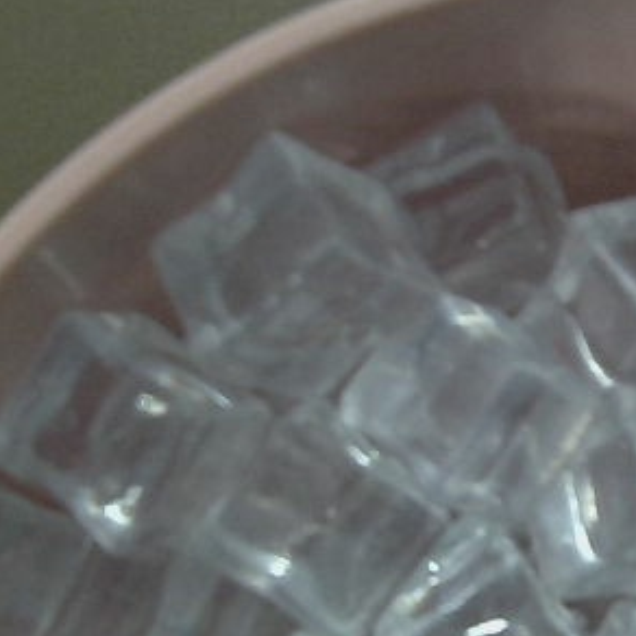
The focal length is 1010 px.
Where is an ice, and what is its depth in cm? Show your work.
Position in the image: (112, 425)
Endpoints: (33, 364), (214, 497)
Size in pixels = √((214 − 33)² + (497 − 364)²) = 225 px
Real size ≈ 2.9 cm
Depth = focal length × real size / size in pixels = 1010 × 2.9 / 225 = 13.0 cm
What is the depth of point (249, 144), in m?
0.13
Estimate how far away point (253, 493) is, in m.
0.13
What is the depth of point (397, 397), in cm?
13.3
